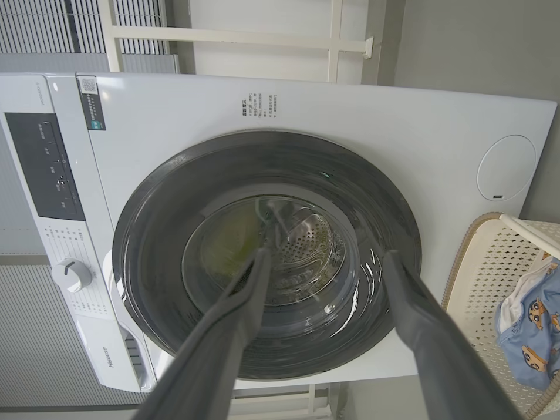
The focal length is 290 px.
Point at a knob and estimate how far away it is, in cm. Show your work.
Position in the image: (71, 275)
Edge pixels: (63, 260), (79, 289)
Apparent span = sqrt((79 - 63)**2 + (289 - 260)**2) = 33 px
Real span ~ 5.0 cm
Depth = focal length * real span / apparent span = 290 * 5.0 / 33 = 43.9 cm
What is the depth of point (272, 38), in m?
1.014
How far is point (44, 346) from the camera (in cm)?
132.0
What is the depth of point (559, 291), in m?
0.367
